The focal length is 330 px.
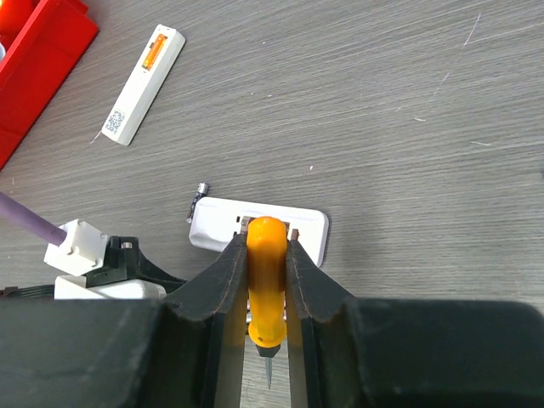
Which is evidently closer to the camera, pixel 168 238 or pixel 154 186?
pixel 168 238

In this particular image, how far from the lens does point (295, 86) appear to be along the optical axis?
12.60 inches

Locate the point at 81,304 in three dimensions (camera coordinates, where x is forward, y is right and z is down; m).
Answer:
(0.034, -0.020, 0.010)

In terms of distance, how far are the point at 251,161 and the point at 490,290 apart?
0.722 feet

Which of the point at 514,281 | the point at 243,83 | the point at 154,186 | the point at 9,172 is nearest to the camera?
the point at 514,281

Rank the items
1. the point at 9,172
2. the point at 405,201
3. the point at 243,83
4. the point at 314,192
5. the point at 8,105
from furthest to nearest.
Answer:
1. the point at 9,172
2. the point at 8,105
3. the point at 243,83
4. the point at 314,192
5. the point at 405,201

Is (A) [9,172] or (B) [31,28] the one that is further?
(A) [9,172]

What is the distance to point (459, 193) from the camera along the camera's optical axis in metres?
0.241

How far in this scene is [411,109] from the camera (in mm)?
268

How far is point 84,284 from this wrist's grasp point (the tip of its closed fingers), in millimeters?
143

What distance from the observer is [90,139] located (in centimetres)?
44.1

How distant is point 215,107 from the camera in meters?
0.358

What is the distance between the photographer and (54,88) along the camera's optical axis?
1.608 feet

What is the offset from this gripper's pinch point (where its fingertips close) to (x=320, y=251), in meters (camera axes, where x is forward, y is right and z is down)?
(0.113, 0.040, 0.019)

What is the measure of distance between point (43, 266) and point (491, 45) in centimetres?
54.0

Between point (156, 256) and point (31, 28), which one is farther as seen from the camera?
point (31, 28)

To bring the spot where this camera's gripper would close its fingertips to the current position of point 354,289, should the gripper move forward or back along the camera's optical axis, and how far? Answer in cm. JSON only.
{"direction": "forward", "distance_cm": 11.0}

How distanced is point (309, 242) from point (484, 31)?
0.213 metres

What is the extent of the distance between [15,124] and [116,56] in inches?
7.39

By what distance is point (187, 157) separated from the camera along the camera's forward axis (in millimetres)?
361

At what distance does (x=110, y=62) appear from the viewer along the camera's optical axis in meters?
0.456

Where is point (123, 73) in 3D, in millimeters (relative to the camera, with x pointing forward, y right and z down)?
(439, -199, -173)

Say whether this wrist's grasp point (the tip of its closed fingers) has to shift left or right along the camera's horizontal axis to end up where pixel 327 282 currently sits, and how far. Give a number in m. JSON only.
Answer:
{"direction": "right", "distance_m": 0.018}

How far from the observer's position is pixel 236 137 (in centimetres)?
33.8

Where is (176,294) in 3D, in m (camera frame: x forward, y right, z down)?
(0.082, -0.024, 0.022)

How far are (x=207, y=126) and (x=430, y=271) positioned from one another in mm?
256

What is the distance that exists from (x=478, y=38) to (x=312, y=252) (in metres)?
0.212
